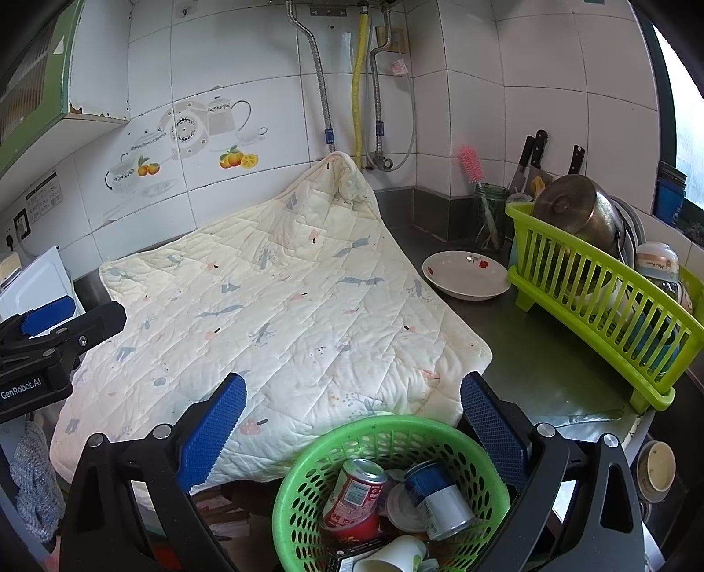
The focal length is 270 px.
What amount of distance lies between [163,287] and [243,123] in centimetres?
46.5

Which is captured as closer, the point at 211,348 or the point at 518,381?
the point at 518,381

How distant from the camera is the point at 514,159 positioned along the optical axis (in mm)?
614

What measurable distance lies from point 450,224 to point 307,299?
0.431 metres

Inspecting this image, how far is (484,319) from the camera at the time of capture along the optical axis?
16.86 inches

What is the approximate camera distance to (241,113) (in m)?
0.507

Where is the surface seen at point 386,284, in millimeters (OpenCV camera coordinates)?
(67, -29, 513)

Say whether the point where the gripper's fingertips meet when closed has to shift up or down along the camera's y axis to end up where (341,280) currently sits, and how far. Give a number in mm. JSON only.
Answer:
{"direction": "up", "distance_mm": 76}

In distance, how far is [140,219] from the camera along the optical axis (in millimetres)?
529

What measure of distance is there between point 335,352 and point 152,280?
55.7cm

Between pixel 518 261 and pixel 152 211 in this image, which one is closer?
pixel 518 261

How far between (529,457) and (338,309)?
1.366 ft

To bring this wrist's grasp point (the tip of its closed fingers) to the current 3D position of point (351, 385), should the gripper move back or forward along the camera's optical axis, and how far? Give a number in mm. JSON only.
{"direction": "forward", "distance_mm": 202}

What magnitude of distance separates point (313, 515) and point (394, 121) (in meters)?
0.894

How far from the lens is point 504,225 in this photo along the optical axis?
59.9 centimetres

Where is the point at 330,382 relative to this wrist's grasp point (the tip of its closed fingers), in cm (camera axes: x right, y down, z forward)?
(-2.8, 7.0, 20.9)

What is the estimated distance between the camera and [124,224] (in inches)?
20.17

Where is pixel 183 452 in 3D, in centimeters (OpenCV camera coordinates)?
(-5.3, 4.8, 6.3)

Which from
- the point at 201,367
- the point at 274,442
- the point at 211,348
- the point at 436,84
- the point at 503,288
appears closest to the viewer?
the point at 274,442

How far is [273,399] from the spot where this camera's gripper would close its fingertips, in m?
0.234

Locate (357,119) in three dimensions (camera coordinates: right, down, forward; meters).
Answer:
(0.016, -0.453, 0.575)

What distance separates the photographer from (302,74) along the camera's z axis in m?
0.498

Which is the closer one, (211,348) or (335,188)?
(211,348)

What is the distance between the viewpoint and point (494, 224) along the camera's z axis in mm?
611

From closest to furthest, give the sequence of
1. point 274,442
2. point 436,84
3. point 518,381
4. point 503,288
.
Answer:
point 274,442 → point 518,381 → point 503,288 → point 436,84

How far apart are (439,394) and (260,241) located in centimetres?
52.4

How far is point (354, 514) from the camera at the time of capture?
0.276 meters
